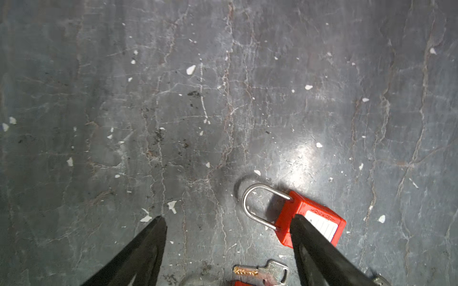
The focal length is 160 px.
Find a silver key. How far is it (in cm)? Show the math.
Position in the image: (274, 274)
Edges: (234, 272), (288, 272)
Apparent span = 288 - 234 = 54 px
Real span ≈ 5.3 cm
Depth = focal length * real span / apparent span = 160 * 5.3 / 54 = 15.7 cm
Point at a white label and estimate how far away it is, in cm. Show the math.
Position in the image: (326, 227)
Edges: (311, 211), (334, 234)
Apparent span = sqrt((334 - 311)^2 + (234 - 211)^2) = 33 px
Real span ≈ 2.8 cm
Depth = focal length * real span / apparent span = 160 * 2.8 / 33 = 13.6 cm
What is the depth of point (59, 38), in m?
0.13
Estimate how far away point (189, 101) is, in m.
0.14
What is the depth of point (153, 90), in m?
0.14
